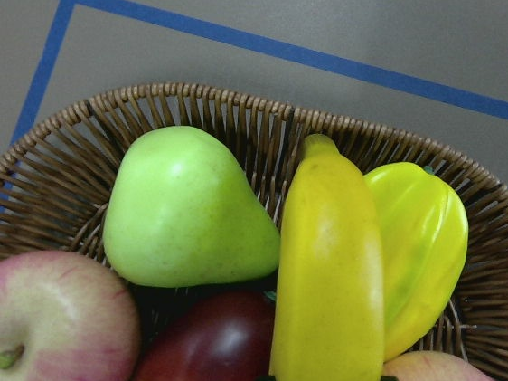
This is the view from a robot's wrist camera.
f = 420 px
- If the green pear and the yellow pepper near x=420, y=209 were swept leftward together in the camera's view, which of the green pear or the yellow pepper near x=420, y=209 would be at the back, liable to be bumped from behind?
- the yellow pepper
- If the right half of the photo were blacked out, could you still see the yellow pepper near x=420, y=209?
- no
